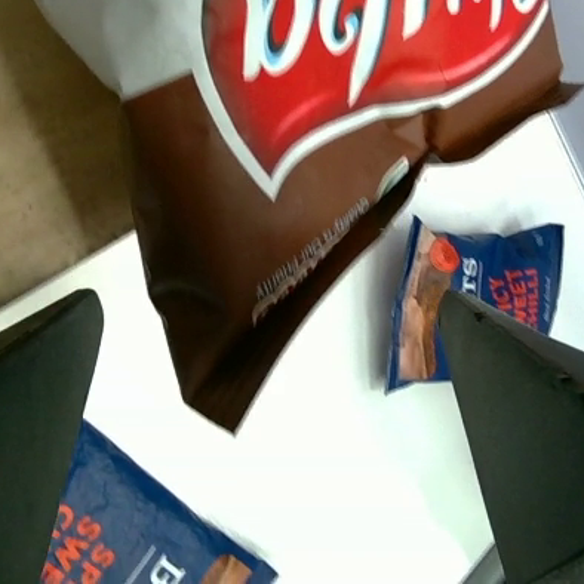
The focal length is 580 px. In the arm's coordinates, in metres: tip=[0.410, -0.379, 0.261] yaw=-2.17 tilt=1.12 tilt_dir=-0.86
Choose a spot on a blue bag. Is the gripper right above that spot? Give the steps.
Blue bag: at (125, 528)
Spot straight below the gripper: (279, 308)
Offset right in the image ≈ 0.016 m (measured in the arm's xy plane; from this camera angle, the point appears left of the landing spot)
Offset up in the image ≈ -0.116 m
Image right, in the arm's axes = (cos(yaw), sin(yaw)) = (cos(-2.17), sin(-2.17)) = (-0.564, -0.826)
Image up, in the arm's axes = (-sin(yaw), cos(yaw)) = (0.826, -0.564)
Move = offset right × image right + offset up × image up = 0.016 × (-0.564, -0.826) + (-0.116) × (0.826, -0.564) = (-0.105, 0.052) m
New position = tip + move = (0.410, -0.379) + (-0.105, 0.052) = (0.305, -0.327) m
Distance to move = √((-0.105)² + 0.052²) = 0.117 m
Lined up (within 0.02 m)? 0.117 ≥ 0.02, so no
